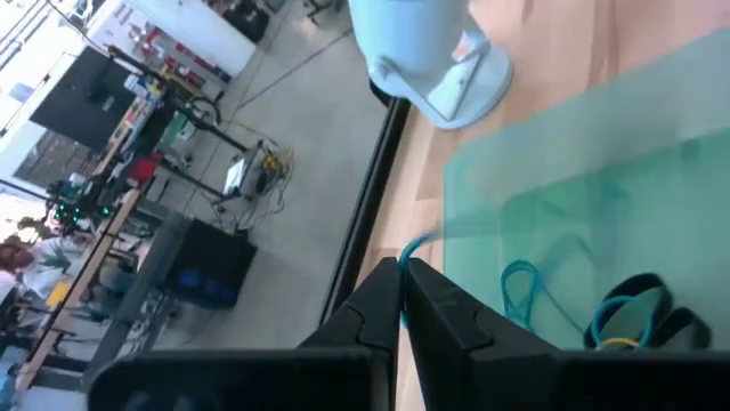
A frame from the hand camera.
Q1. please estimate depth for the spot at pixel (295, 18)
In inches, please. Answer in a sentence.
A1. Relative to the camera, the spot at pixel (295, 18) sits at a depth of 194.0 inches.

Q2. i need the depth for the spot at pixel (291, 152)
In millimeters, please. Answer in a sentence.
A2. The spot at pixel (291, 152) sits 3038 millimeters from the camera.

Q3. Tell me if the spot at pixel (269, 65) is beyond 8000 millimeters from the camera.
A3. No

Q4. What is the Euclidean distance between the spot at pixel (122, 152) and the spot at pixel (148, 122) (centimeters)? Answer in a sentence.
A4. The distance of the spot at pixel (122, 152) from the spot at pixel (148, 122) is about 31.2 centimeters.

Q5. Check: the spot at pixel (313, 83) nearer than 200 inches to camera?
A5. Yes

